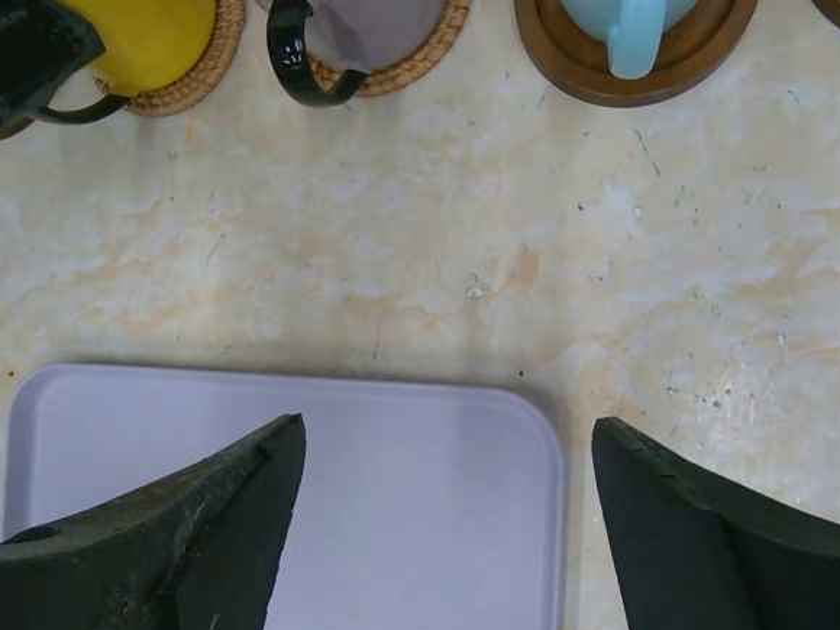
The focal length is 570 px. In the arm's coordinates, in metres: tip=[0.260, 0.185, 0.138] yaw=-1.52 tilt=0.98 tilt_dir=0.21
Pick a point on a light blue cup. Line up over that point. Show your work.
Light blue cup: at (629, 25)
Where the gripper would land: (510, 417)
Offset right in the picture ≈ 0.049 m
Offset up in the picture ≈ 0.120 m
Picture right, in the arm's axes = (cos(yaw), sin(yaw)) = (cos(-1.52), sin(-1.52)) = (0.051, -0.999)
Picture up, in the arm's axes = (-sin(yaw), cos(yaw)) = (0.999, 0.051)
Move = offset right × picture right + offset up × picture up = 0.049 × (0.051, -0.999) + 0.120 × (0.999, 0.051) = (0.122, -0.043) m
Target = tip + move = (0.260, 0.185) + (0.122, -0.043) = (0.382, 0.142) m
Distance to move = √(0.122² + (-0.043)²) = 0.129 m
Lined up before the move (within 0.02 m)? 0.129 ≥ 0.02, so no
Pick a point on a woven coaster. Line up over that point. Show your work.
Woven coaster: at (384, 80)
Where the gripper would land: (510, 417)
Offset right in the picture ≈ -0.063 m
Offset up in the picture ≈ 0.166 m
Picture right, in the arm's axes = (cos(yaw), sin(yaw)) = (cos(-1.52), sin(-1.52)) = (0.051, -0.999)
Picture up, in the arm's axes = (-sin(yaw), cos(yaw)) = (0.999, 0.051)
Move = offset right × picture right + offset up × picture up = -0.063 × (0.051, -0.999) + 0.166 × (0.999, 0.051) = (0.163, 0.071) m
Target = tip + move = (0.260, 0.185) + (0.163, 0.071) = (0.423, 0.256) m
Distance to move = √(0.163² + 0.071²) = 0.178 m
Lined up before the move (within 0.02 m)? 0.178 ≥ 0.02, so no
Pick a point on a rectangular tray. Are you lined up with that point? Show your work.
Rectangular tray: at (420, 582)
Where the gripper would land: (510, 417)
Offset right in the picture ≈ -0.044 m
Offset up in the picture ≈ -0.081 m
Picture right, in the arm's axes = (cos(yaw), sin(yaw)) = (cos(-1.52), sin(-1.52)) = (0.051, -0.999)
Picture up, in the arm's axes = (-sin(yaw), cos(yaw)) = (0.999, 0.051)
Move = offset right × picture right + offset up × picture up = -0.044 × (0.051, -0.999) + (-0.081) × (0.999, 0.051) = (-0.083, 0.040) m
Target = tip + move = (0.260, 0.185) + (-0.083, 0.040) = (0.177, 0.225) m
Distance to move = √((-0.083)² + 0.040²) = 0.092 m
Lined up (within 0.02 m)? 0.092 ≥ 0.02, so no
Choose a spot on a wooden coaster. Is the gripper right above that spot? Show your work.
Wooden coaster: at (568, 57)
Where the gripper would land: (510, 417)
Offset right in the picture ≈ 0.028 m
Offset up in the picture ≈ 0.165 m
Picture right, in the arm's axes = (cos(yaw), sin(yaw)) = (cos(-1.52), sin(-1.52)) = (0.051, -0.999)
Picture up, in the arm's axes = (-sin(yaw), cos(yaw)) = (0.999, 0.051)
Move = offset right × picture right + offset up × picture up = 0.028 × (0.051, -0.999) + 0.165 × (0.999, 0.051) = (0.166, -0.020) m
Target = tip + move = (0.260, 0.185) + (0.166, -0.020) = (0.426, 0.165) m
Distance to move = √(0.166² + (-0.020)²) = 0.167 m
Lined up (within 0.02 m)? 0.167 ≥ 0.02, so no
